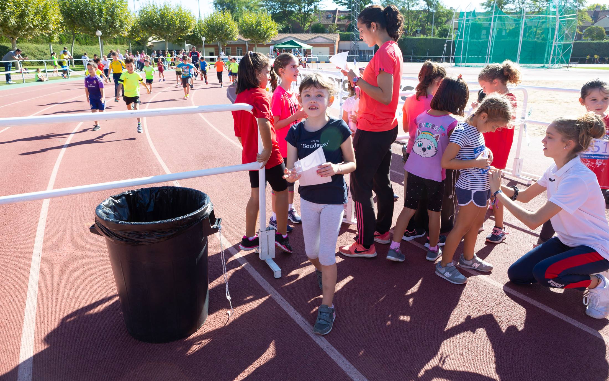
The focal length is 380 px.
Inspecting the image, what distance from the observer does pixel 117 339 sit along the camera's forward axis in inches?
108

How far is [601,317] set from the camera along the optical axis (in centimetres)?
304

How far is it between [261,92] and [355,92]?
1.05 metres

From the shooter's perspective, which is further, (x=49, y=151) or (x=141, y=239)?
(x=49, y=151)

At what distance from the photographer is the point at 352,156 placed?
2.88 metres

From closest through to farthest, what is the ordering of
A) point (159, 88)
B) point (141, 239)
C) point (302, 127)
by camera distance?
point (141, 239) < point (302, 127) < point (159, 88)

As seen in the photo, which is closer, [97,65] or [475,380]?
[475,380]

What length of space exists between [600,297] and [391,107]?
2325 mm

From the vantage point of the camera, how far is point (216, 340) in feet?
9.14

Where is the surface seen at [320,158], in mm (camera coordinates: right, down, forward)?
(113, -224, 2645)

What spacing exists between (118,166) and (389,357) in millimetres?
6670

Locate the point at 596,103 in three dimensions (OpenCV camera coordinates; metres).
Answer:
(3.26, -0.98, 4.21)

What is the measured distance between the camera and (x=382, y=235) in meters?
4.30

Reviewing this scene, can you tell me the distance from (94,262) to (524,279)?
4.14 m

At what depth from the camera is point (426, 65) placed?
4.09 metres

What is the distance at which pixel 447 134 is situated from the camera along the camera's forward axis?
3516 millimetres

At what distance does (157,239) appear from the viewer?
7.86ft

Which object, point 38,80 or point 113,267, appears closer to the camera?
point 113,267

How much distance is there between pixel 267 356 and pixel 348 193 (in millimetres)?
2596

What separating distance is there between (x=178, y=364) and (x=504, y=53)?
3984 centimetres

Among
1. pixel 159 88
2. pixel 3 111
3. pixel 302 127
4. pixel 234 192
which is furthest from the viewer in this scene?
pixel 159 88

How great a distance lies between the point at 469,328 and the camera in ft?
9.57

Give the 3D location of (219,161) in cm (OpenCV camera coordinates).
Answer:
(-179, -61, 792)
